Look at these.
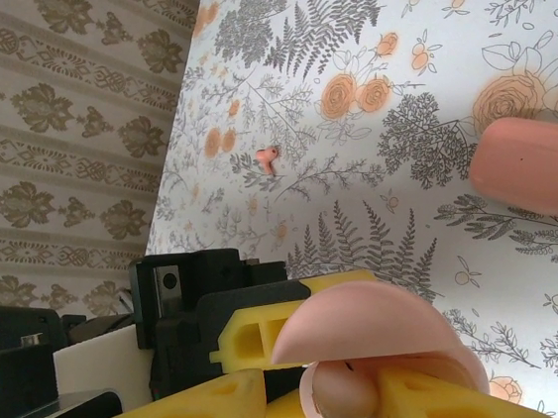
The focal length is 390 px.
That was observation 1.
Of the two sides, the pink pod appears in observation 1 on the right.
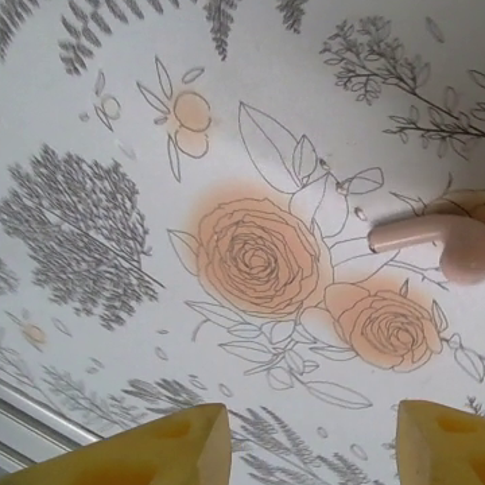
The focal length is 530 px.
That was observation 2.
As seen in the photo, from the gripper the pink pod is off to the right.
